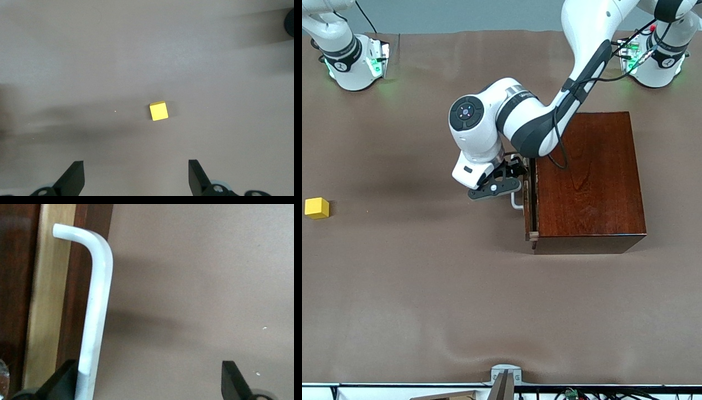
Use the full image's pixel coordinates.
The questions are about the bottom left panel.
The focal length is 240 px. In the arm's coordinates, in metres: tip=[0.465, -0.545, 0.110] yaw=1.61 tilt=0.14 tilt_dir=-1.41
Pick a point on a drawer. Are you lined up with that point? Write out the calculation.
Drawer: pixel (53, 292)
Spot straight below the gripper: (172, 324)
Gap right in the picture: about -0.061 m
Gap up in the picture: about 0.057 m
Picture right, in the arm's axes = (cos(yaw), sin(yaw)) = (cos(1.61), sin(1.61)) = (-0.039, 0.999)
Picture up, in the arm's axes = (-sin(yaw), cos(yaw)) = (-0.999, -0.039)
Move = gap right * picture right + gap up * picture up = -0.061 * (-0.039, 0.999) + 0.057 * (-0.999, -0.039) = (-0.055, -0.063) m
Goal = tip + move = (0.465, -0.545) + (-0.055, -0.063) = (0.410, -0.608) m
Length of the move = sqrt((-0.055)^2 + (-0.063)^2) = 0.084 m
Lined up (within 0.02 m)? 0.084 >= 0.02, so no
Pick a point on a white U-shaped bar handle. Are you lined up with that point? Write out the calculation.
White U-shaped bar handle: pixel (93, 323)
Spot straight below the gripper: (172, 324)
Gap right in the picture: about -0.023 m
Gap up in the picture: about 0.044 m
Picture right, in the arm's axes = (cos(yaw), sin(yaw)) = (cos(1.61), sin(1.61)) = (-0.039, 0.999)
Picture up, in the arm's axes = (-sin(yaw), cos(yaw)) = (-0.999, -0.039)
Move = gap right * picture right + gap up * picture up = -0.023 * (-0.039, 0.999) + 0.044 * (-0.999, -0.039) = (-0.043, -0.025) m
Goal = tip + move = (0.465, -0.545) + (-0.043, -0.025) = (0.422, -0.570) m
Length of the move = sqrt((-0.043)^2 + (-0.025)^2) = 0.050 m
Lined up (within 0.02 m)? 0.050 >= 0.02, so no
